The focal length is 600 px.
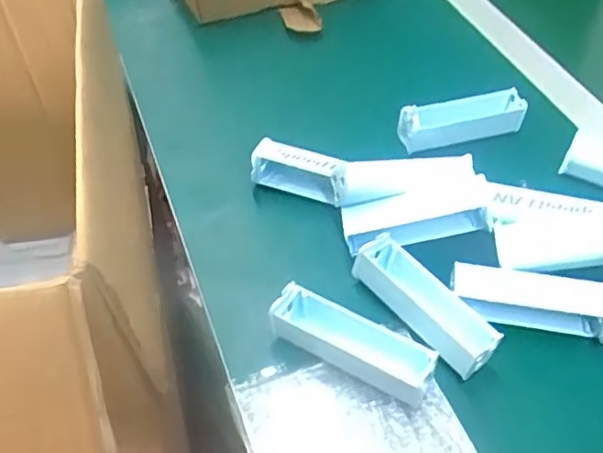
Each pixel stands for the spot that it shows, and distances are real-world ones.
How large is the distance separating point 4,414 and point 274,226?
0.735 ft

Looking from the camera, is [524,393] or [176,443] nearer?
[524,393]

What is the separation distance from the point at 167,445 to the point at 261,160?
279mm

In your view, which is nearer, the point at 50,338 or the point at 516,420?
the point at 50,338

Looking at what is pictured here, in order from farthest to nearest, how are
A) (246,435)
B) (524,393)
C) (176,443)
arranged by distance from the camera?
(176,443)
(524,393)
(246,435)

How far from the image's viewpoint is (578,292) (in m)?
0.382

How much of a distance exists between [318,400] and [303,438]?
24mm

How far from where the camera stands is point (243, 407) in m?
0.362

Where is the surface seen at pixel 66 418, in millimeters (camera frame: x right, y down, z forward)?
(-123, 100, 315)

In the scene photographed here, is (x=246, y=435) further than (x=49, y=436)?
Yes

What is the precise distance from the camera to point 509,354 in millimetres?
390

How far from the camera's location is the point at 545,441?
15.07 inches

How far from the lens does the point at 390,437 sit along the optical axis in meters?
0.350

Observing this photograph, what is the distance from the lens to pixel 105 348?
13.86 inches

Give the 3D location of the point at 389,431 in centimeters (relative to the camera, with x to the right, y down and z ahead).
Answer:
(5.2, 11.9, 35.2)

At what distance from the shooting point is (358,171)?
0.411 m

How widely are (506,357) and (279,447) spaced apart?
15.7 centimetres

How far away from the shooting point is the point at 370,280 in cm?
40.6

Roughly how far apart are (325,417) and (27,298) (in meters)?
0.177

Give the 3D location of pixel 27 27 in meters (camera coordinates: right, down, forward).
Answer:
(-0.276, -0.200, 0.609)

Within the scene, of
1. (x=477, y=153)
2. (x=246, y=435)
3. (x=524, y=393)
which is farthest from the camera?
(x=477, y=153)

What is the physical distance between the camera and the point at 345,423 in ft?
1.155

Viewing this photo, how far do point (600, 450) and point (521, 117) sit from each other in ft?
0.839
